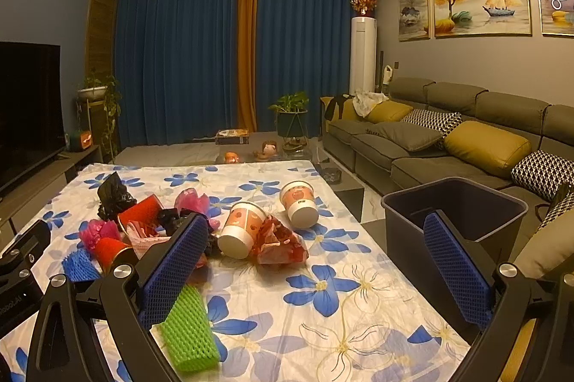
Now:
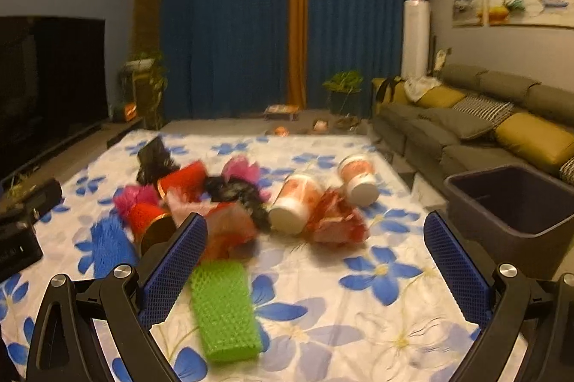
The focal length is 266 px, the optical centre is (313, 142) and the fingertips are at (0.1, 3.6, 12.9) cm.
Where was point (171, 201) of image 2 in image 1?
[131, 235]
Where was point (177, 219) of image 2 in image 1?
[138, 251]
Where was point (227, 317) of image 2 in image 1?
[188, 333]
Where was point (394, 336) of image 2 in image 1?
[335, 343]
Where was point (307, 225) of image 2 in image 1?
[252, 250]
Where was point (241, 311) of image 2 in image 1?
[199, 327]
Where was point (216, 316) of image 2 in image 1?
[178, 332]
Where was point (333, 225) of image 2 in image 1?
[274, 249]
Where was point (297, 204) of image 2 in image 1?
[241, 232]
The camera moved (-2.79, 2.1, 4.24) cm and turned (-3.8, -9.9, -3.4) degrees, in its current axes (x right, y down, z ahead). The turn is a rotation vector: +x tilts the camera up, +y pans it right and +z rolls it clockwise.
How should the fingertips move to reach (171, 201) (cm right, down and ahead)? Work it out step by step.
Match in image 1: (131, 235)
Lens distortion: too large to triangulate
Depth ~ 30.0 cm
Right of the camera ~ -18.2 cm
Down from the camera ~ 7.5 cm
Offset = (right, down, depth) - fingertips = (-18.2, 7.5, 30.0) - (0.1, 3.6, 12.9) = (-18.3, 3.9, 17.1) cm
Would closing now pinch that exact spot? no
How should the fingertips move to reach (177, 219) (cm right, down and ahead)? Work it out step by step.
Match in image 1: (138, 251)
Lens distortion: too large to triangulate
Depth ~ 26.7 cm
Right of the camera ~ -15.6 cm
Down from the camera ~ 8.8 cm
Offset = (right, down, depth) - fingertips = (-15.6, 8.8, 26.7) - (0.1, 3.6, 12.9) = (-15.7, 5.2, 13.8) cm
Would closing now pinch that exact spot? no
